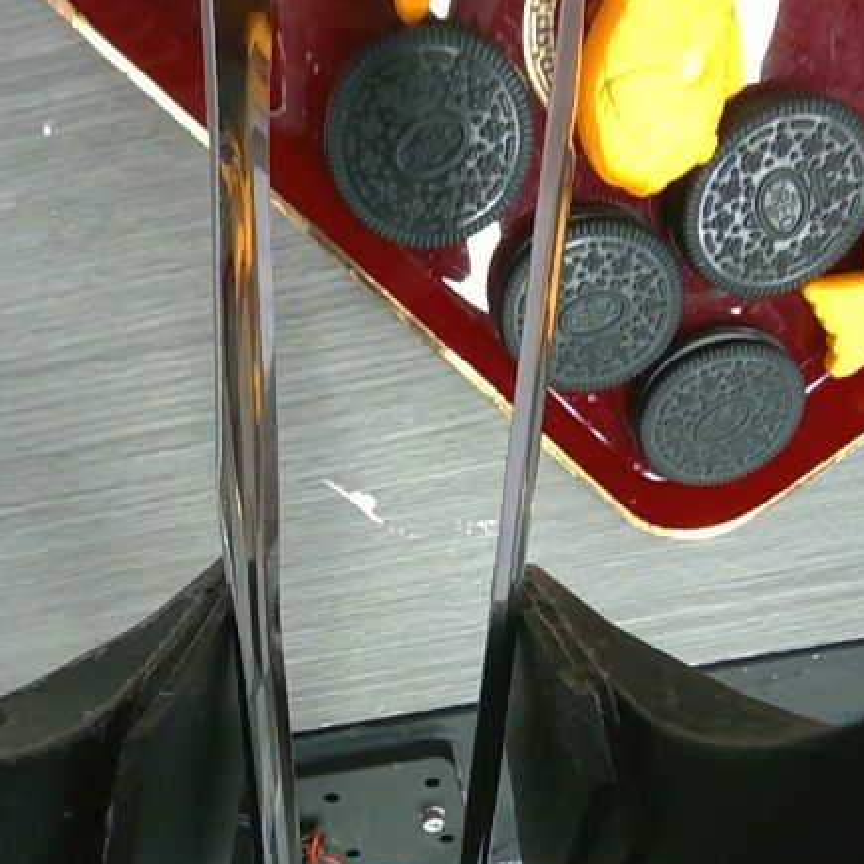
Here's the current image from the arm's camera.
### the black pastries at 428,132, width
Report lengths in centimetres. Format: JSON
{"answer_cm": 4.4}

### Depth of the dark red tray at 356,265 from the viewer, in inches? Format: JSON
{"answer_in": 6.9}

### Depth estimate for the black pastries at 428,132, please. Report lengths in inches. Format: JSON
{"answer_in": 6.5}

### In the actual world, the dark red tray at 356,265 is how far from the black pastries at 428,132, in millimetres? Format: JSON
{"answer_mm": 32}

